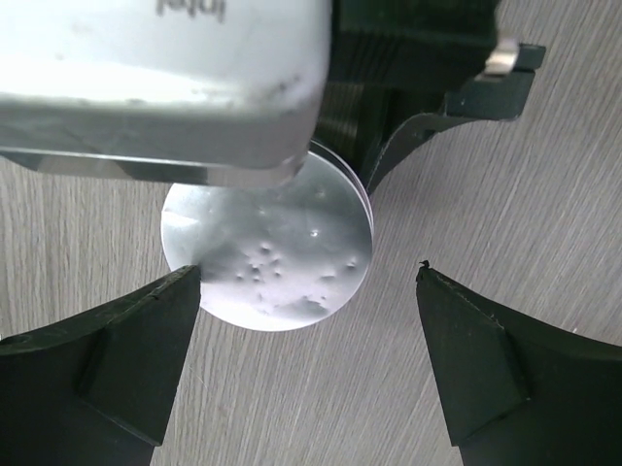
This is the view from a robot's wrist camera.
How far should you strafe to line up with the silver lid? Give it in centimeters. Use signs: + is right.
-0.9

Distance the end effector must still advance to come level with the silver lid? Give it in centimeters.
0.7

